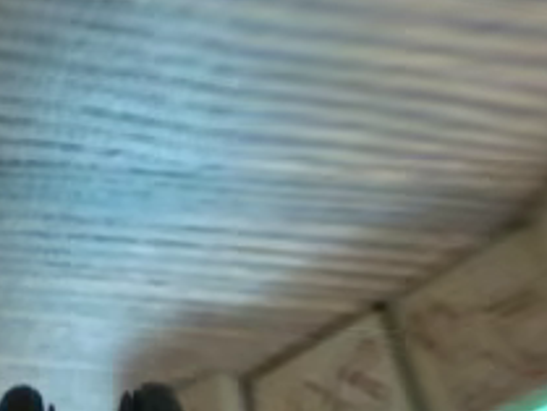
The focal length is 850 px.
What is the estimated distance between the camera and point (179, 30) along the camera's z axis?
0.398ft

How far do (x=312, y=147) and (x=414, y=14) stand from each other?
2.7 cm

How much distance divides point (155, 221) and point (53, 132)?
0.03 m

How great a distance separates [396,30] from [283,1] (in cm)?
1.7

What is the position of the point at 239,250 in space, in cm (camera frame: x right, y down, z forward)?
(-0.6, 0.8, 15.4)

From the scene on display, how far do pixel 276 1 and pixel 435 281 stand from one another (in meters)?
0.07

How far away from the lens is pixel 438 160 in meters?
0.15

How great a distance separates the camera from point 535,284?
150 mm

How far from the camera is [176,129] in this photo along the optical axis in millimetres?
134

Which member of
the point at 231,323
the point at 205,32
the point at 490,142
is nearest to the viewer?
the point at 205,32

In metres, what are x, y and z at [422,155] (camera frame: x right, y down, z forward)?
(0.023, -0.008, 0.146)

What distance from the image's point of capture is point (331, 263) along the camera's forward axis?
0.523 feet

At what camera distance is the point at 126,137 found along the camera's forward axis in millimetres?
133

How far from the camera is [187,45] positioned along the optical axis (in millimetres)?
124

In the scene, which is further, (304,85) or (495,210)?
(495,210)

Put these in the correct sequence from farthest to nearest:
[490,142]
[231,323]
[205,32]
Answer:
[231,323]
[490,142]
[205,32]

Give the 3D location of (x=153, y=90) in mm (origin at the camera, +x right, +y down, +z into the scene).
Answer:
(-18, -17, 128)

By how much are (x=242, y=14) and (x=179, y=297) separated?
6.0cm

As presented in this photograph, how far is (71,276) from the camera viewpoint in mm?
152

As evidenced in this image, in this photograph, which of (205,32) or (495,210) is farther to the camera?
(495,210)

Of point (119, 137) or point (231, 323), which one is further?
point (231, 323)

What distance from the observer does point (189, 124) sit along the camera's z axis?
133 millimetres

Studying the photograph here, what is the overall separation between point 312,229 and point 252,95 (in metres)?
0.03
